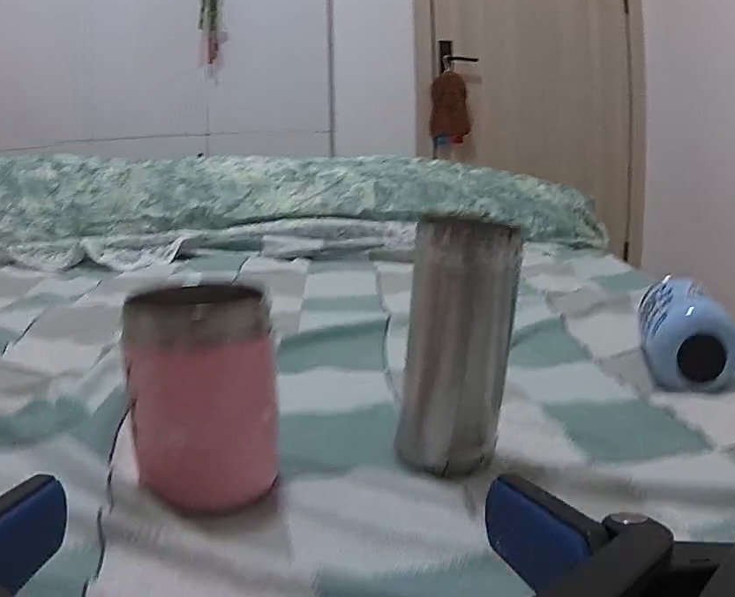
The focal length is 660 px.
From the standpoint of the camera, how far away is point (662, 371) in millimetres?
515

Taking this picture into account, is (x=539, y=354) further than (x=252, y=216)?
No

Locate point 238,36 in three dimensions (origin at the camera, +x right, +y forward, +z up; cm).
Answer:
(-43.8, 219.2, 93.9)

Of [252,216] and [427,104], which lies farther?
[427,104]

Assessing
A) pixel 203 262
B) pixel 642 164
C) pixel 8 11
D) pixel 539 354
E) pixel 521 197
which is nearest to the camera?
pixel 539 354

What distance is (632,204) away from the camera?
8.142 ft

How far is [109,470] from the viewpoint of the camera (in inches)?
13.07

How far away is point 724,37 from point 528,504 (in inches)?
91.40

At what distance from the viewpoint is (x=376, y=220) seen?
1141 millimetres

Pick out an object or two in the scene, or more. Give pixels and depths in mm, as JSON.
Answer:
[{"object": "tall steel cup", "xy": [455, 345], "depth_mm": 372}, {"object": "short pink cup", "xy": [204, 398], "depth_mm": 314}]

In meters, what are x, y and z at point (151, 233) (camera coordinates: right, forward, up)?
(-0.375, 1.103, 0.116)

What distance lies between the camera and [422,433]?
0.390m

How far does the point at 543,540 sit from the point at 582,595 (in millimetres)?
42

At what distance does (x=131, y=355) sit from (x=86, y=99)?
2201 millimetres

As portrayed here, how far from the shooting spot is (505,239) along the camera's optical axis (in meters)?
0.368

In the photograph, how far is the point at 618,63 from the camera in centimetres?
235.9

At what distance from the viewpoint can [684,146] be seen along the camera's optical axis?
2.218 metres

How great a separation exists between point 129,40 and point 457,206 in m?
1.597
